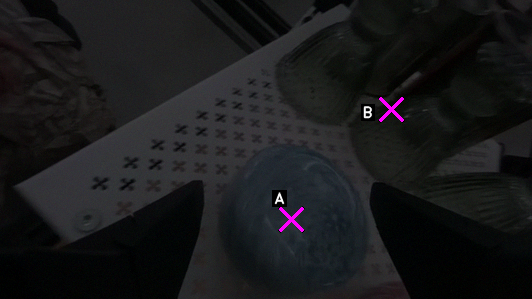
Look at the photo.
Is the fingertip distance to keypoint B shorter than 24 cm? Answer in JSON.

{"answer": true}

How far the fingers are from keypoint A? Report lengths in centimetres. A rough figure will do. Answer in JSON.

{"answer_cm": 2}

